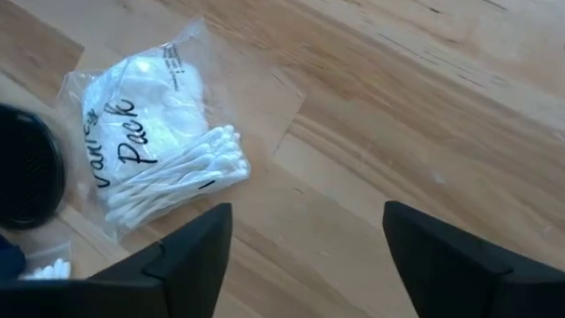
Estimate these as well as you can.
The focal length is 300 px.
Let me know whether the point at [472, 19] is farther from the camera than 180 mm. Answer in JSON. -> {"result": false}
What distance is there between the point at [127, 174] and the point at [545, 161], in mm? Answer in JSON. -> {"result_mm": 190}
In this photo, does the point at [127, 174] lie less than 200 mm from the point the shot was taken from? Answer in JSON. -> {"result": true}
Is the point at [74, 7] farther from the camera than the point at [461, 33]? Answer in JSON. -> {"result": true}
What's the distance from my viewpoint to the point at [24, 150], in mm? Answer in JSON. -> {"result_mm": 191}
